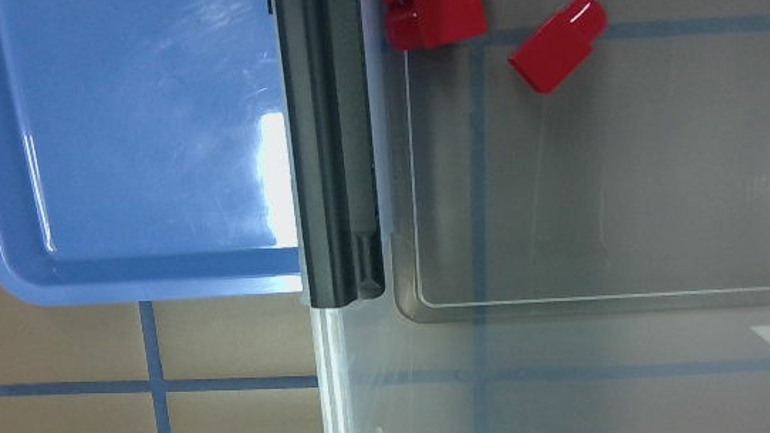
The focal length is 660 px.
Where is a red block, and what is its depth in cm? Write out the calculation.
Position in the image: (560, 44)
Edges: (526, 79), (600, 5)
Apparent size = √((600 − 526)² + (79 − 5)²) = 105 px
Real size ≈ 6.0 cm
Distance from the camera = focal length × real size / apparent size = 660 × 6.0 / 105 = 37.7 cm
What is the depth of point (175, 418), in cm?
49.9
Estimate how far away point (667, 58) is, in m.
0.419
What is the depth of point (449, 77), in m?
0.425
